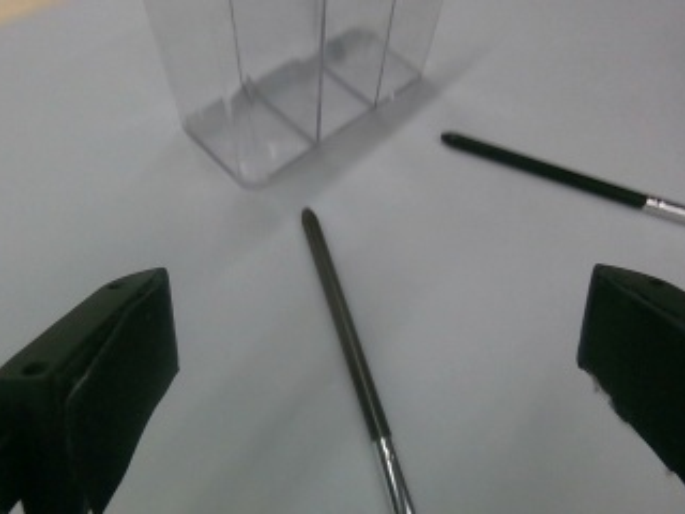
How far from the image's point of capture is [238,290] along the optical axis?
191mm

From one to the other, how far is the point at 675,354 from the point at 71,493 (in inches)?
3.53

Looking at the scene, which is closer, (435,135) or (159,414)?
(159,414)

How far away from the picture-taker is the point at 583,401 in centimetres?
17.9

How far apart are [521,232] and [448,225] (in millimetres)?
34

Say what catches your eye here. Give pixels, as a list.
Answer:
- clear divided organiser (296, 73)

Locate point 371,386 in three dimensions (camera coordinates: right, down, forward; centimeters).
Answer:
(1.1, 4.8, 17.3)

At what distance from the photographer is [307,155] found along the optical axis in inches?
9.03

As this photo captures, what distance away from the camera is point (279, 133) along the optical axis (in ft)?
0.66

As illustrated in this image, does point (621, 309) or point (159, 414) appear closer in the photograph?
point (621, 309)

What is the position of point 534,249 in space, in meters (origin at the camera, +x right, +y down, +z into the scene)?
(0.087, -0.003, 0.212)

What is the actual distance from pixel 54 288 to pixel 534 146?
9.27 inches

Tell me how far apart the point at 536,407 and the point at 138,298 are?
154 millimetres

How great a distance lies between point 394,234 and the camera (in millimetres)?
210

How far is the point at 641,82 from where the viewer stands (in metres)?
0.28

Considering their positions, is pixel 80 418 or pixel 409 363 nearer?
pixel 80 418

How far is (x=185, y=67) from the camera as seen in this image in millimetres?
184

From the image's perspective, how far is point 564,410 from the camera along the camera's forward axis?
17.7 cm
